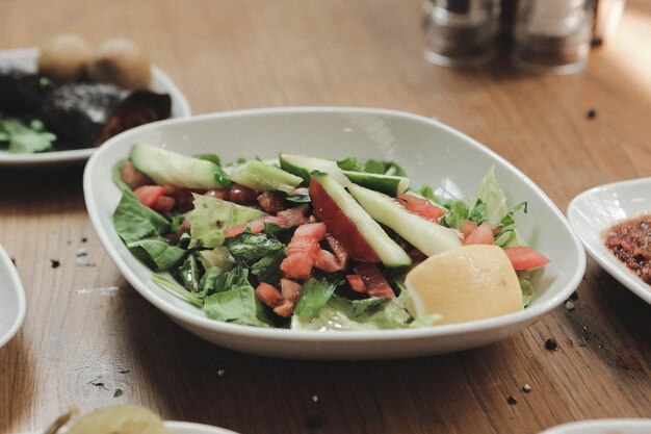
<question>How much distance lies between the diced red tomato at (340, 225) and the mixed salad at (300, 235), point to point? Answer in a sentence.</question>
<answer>The straight-line distance between the diced red tomato at (340, 225) and the mixed salad at (300, 235) is 20 millimeters.</answer>
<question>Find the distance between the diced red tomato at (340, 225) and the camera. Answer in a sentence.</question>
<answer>From the viewpoint of this photo, the diced red tomato at (340, 225) is 546 millimeters away.</answer>
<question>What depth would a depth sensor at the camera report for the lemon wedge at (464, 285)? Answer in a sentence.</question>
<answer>Seen from the camera, the lemon wedge at (464, 285) lies at a depth of 505 millimeters.</answer>
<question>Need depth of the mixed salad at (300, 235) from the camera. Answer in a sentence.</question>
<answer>The distance between the lens and the mixed salad at (300, 235) is 544 millimeters.</answer>
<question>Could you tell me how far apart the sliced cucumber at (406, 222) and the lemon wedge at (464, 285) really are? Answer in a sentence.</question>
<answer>A straight line from the sliced cucumber at (406, 222) to the lemon wedge at (464, 285) would be 54 millimeters long.</answer>
